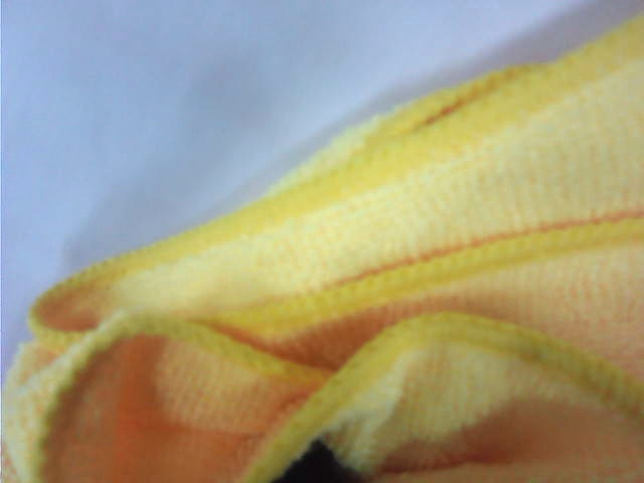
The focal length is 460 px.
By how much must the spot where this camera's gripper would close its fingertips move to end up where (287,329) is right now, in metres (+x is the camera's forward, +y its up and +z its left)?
(0.001, 0.018, 0.000)

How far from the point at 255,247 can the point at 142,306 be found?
29 mm

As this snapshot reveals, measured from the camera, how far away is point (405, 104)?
9.7cm

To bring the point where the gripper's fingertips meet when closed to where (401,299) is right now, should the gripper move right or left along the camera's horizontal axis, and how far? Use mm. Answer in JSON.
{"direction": "right", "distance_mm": 24}

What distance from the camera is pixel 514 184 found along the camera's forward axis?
0.296 ft

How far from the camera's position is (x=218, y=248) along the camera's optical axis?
0.325ft

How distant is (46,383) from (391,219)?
7.9 centimetres

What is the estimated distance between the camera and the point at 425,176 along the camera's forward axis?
0.093 meters

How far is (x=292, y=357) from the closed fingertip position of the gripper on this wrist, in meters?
0.012

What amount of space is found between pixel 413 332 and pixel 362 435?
0.022m

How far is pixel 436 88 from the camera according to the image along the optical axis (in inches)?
3.75

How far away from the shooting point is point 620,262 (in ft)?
0.298

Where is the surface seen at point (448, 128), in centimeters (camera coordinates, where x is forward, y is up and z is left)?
(9.3, 2.3, -2.4)

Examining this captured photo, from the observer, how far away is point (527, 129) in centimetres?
8.9

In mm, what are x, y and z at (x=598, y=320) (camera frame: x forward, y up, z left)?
(92, -16, -54)

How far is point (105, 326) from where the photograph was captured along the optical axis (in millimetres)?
98

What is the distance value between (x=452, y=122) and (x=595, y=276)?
0.042 meters

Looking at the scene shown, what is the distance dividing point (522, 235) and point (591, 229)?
0.041 ft

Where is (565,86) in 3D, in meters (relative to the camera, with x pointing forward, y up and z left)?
(0.089, 0.030, -0.046)

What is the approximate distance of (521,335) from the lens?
92mm

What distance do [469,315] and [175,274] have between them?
2.49 inches
